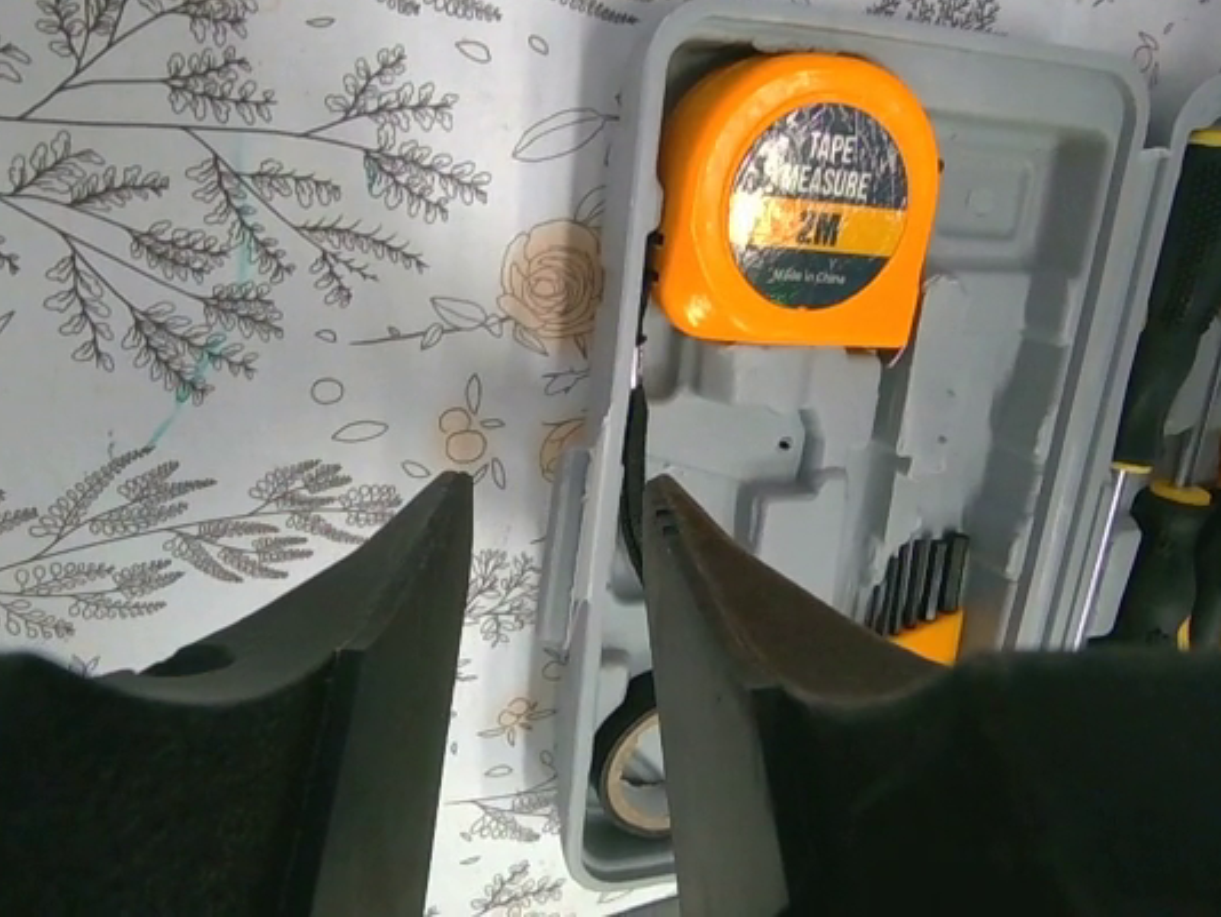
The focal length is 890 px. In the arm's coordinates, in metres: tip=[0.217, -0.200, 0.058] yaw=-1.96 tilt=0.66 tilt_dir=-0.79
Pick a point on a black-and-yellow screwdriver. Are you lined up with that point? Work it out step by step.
Black-and-yellow screwdriver: pixel (1212, 232)
Going straight down, the gripper lands at: (489, 405)
Error right in the image ≈ 0.166 m
Error up in the image ≈ 0.037 m
Image right, in the arm's axes = (cos(yaw), sin(yaw)) = (cos(-1.96), sin(-1.96)) = (-0.379, -0.925)
Image up, in the arm's axes = (-sin(yaw), cos(yaw)) = (0.925, -0.379)
Move = error right · image right + error up · image up = 0.166 · (-0.379, -0.925) + 0.037 · (0.925, -0.379) = (-0.029, -0.168) m
New position = tip + move = (0.217, -0.200) + (-0.029, -0.168) = (0.188, -0.368) m
Length of the move = √((-0.029)² + (-0.168)²) = 0.170 m
Lined up (within 0.02 m)? 0.170 ≥ 0.02, so no
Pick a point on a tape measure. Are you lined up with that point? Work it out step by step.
Tape measure: pixel (801, 161)
Going straight down, the gripper lands at: (489, 405)
Error right in the image ≈ 0.055 m
Error up in the image ≈ 0.053 m
Image right, in the arm's axes = (cos(yaw), sin(yaw)) = (cos(-1.96), sin(-1.96)) = (-0.379, -0.925)
Image up, in the arm's axes = (-sin(yaw), cos(yaw)) = (0.925, -0.379)
Move = error right · image right + error up · image up = 0.055 · (-0.379, -0.925) + 0.053 · (0.925, -0.379) = (0.028, -0.071) m
New position = tip + move = (0.217, -0.200) + (0.028, -0.071) = (0.245, -0.271) m
Length of the move = √(0.028² + (-0.071)²) = 0.076 m
Lined up (within 0.02 m)? 0.076 ≥ 0.02, so no
